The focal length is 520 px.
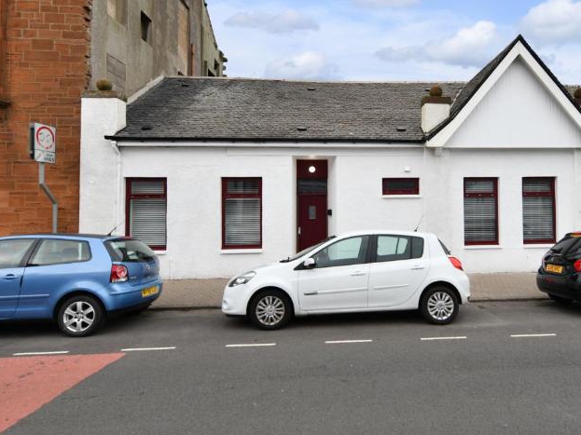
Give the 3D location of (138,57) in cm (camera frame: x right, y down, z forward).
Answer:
(-482, -520, 1753)

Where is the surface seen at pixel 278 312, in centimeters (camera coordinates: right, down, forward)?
(-16, 152, 852)

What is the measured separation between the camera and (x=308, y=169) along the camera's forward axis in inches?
577

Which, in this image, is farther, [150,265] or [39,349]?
[150,265]

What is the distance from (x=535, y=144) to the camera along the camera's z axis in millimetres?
13490

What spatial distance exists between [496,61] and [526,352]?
9553 millimetres

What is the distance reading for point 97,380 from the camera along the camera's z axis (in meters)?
6.30

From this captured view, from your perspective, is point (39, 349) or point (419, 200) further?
point (419, 200)

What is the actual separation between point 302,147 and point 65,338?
24.2 feet

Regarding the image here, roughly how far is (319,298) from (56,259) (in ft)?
13.8

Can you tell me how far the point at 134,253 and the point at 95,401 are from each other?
407 cm

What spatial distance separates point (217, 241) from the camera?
13.8 m

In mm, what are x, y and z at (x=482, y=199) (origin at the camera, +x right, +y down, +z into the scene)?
(5341, -487, 13904)

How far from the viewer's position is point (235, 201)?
1409cm

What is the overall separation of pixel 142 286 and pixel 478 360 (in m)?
5.61

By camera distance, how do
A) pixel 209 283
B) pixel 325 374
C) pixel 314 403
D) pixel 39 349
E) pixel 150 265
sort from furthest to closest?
pixel 209 283
pixel 150 265
pixel 39 349
pixel 325 374
pixel 314 403

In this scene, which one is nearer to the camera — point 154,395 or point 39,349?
point 154,395

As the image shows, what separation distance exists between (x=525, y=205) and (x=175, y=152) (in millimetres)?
9545

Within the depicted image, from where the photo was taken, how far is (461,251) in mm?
13614

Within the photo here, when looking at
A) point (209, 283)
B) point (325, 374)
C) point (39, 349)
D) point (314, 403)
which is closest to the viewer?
point (314, 403)

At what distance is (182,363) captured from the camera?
6805 millimetres

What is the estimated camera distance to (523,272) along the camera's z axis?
13434 mm

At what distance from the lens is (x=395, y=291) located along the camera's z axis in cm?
848
